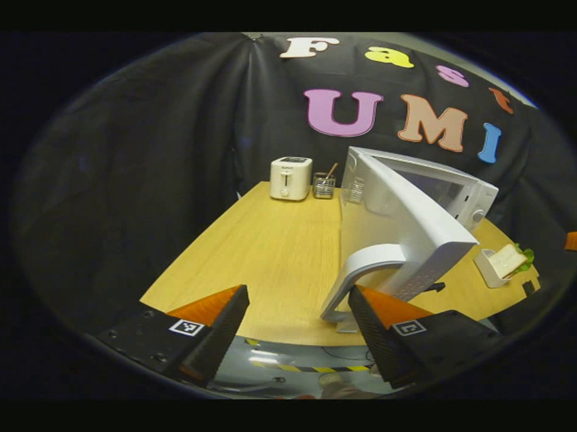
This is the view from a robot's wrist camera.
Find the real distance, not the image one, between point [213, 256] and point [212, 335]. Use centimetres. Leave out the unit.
30.2
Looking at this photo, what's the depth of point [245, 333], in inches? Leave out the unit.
8.1
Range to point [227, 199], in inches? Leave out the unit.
33.6
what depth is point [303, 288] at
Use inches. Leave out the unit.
11.5
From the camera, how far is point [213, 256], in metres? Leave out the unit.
0.350
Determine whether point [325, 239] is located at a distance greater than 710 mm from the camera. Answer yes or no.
No
